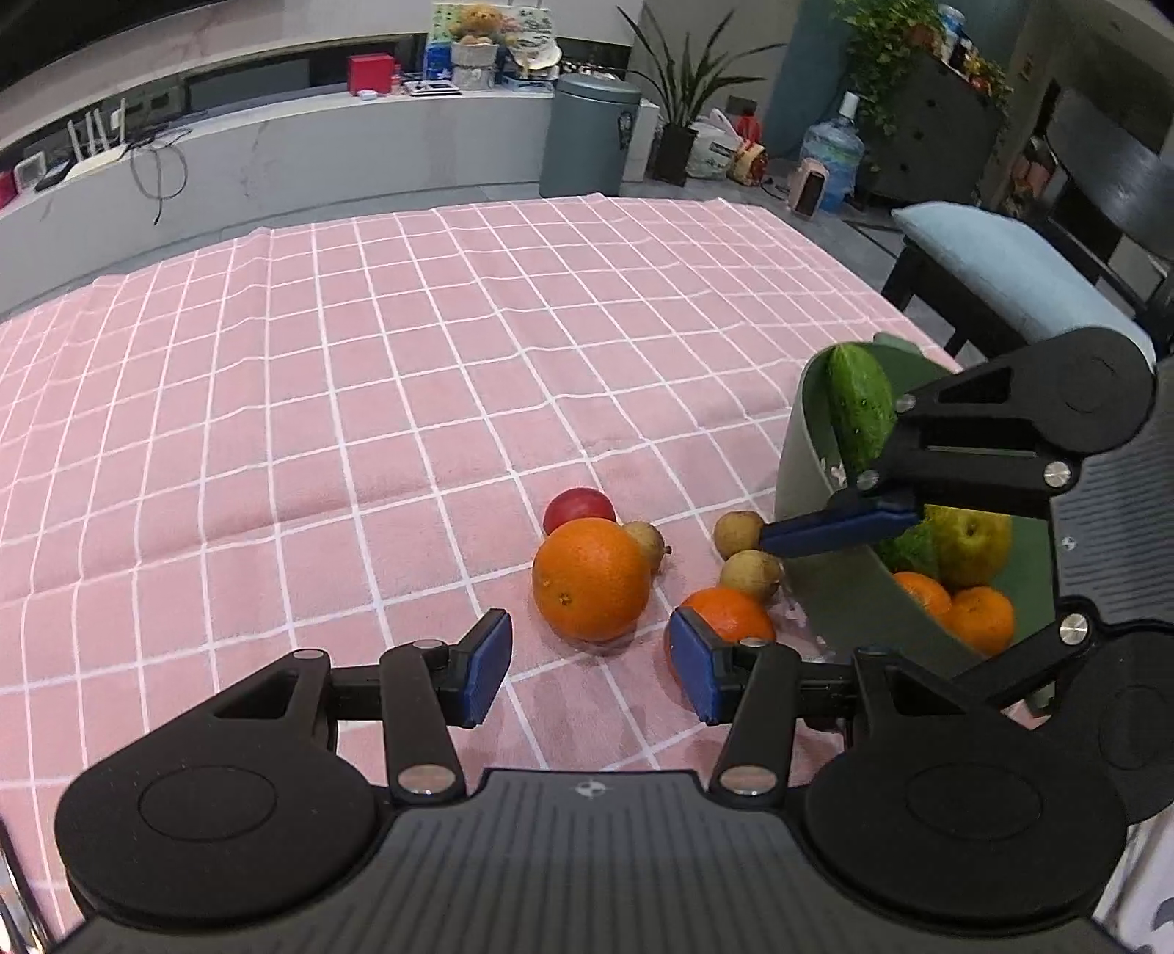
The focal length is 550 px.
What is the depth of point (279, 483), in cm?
24.2
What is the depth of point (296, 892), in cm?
3.4
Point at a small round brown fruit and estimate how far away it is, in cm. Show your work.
Location: (735, 531)
Endpoints: (714, 541), (764, 521)
Size in pixels = √((764 − 714)² + (541 − 521)²) = 54 px
True size ≈ 2.6 cm
Depth = focal length × true size / size in pixels = 550 × 2.6 / 54 = 26.5 cm
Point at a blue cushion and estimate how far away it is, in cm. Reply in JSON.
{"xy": [996, 256], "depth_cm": 51.2}
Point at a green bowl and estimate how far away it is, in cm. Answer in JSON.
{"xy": [853, 601], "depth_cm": 18.8}
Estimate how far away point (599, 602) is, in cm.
19.6
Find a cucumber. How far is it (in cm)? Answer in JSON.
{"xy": [858, 382], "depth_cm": 23.8}
